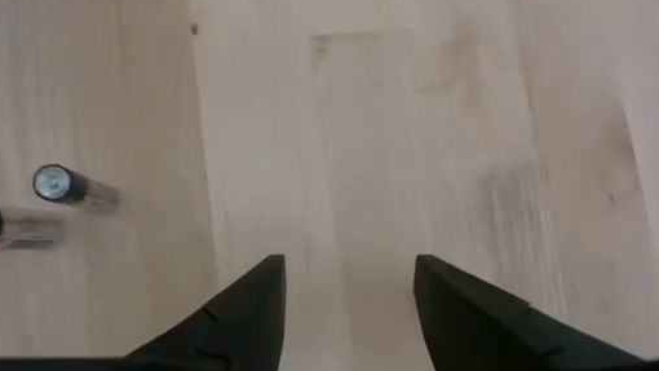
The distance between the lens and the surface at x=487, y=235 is 0.167 metres.
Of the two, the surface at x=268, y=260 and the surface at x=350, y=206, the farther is the surface at x=350, y=206.
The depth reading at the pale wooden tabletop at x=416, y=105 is 0.170 metres.
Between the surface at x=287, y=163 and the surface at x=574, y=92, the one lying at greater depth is the surface at x=574, y=92.
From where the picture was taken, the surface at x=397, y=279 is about 0.158 metres away.
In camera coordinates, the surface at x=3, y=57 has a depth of 0.145 metres.
